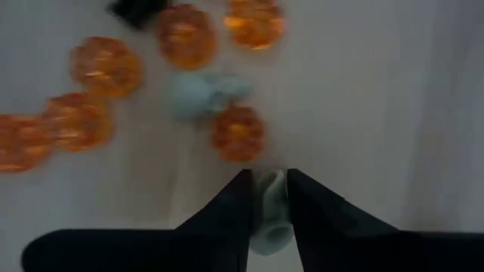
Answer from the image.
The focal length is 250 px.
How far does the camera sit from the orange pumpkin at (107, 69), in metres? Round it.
0.10 m
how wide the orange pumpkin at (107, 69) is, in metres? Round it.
0.03 m
